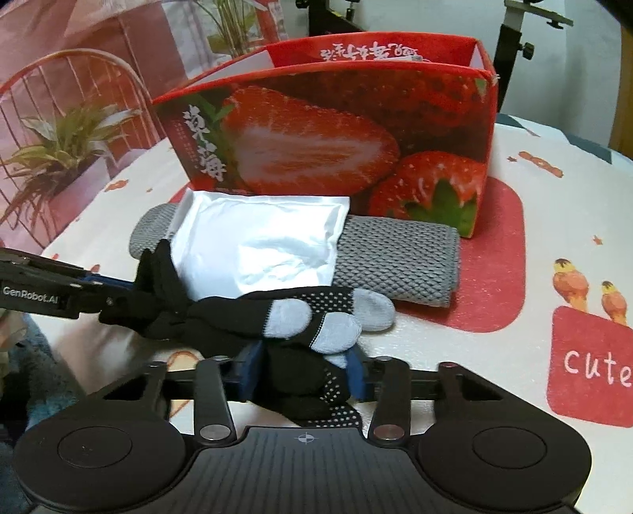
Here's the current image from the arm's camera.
(1) Figure out the depth difference between point [111, 124] and the closer point [525, 357]
Answer in mm.
Solution: 285
(2) Along the viewing direction, how far away is point [277, 356] (mm)?
Solution: 153
(3) If you measured straight from point [111, 124] to point [300, 398] with a ruler, what would you get (mm)?
Solution: 580
(4) Checking: how far is point [171, 344] from my camera right now (mm)?
Solution: 201
